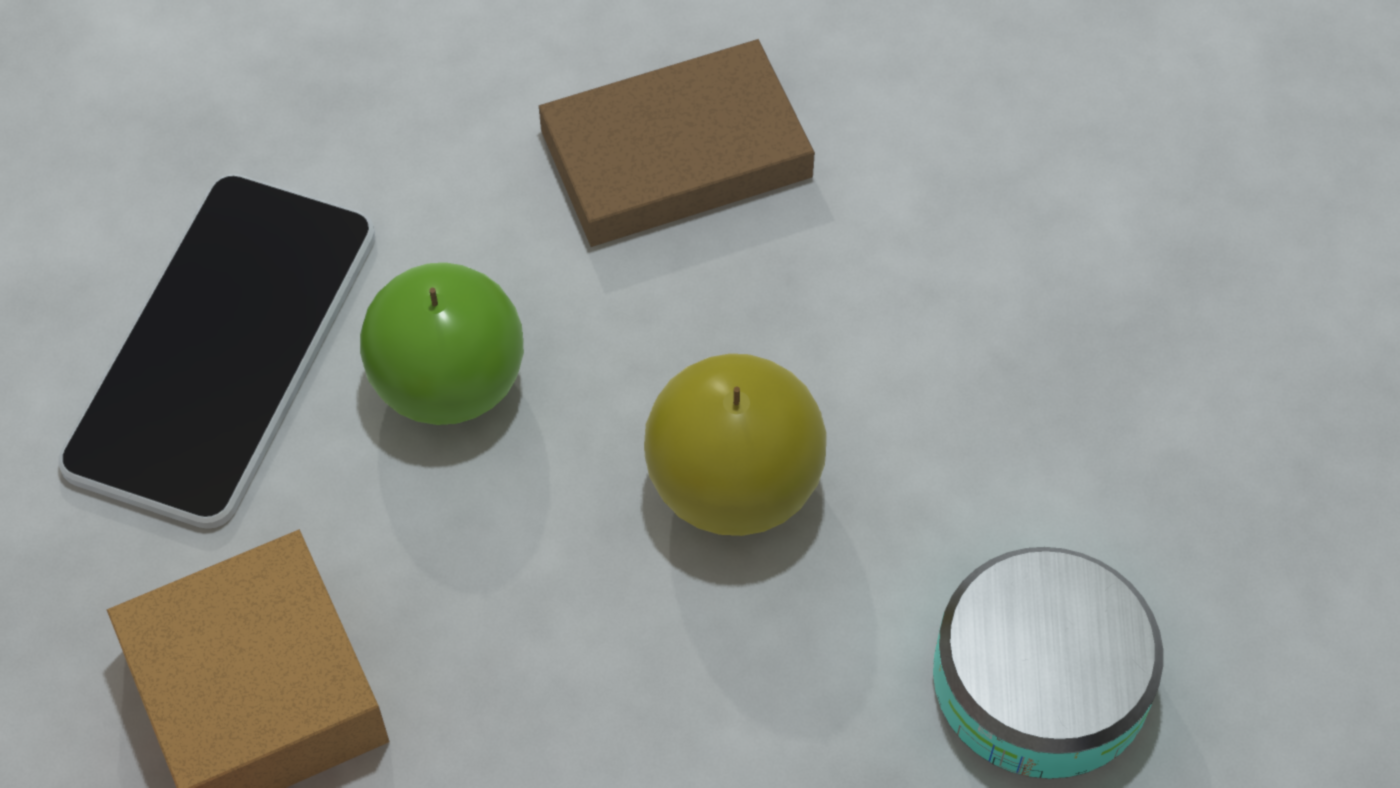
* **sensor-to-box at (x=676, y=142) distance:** 40.7 inches
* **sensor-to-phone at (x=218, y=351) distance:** 39.2 inches
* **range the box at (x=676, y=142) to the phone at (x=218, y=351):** 8.5 inches
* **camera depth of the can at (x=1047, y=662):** 35.3 inches
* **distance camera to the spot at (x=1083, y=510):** 38.1 inches
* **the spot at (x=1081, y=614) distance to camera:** 35.7 inches
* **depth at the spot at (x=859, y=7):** 43.2 inches
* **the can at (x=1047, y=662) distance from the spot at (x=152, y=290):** 16.0 inches
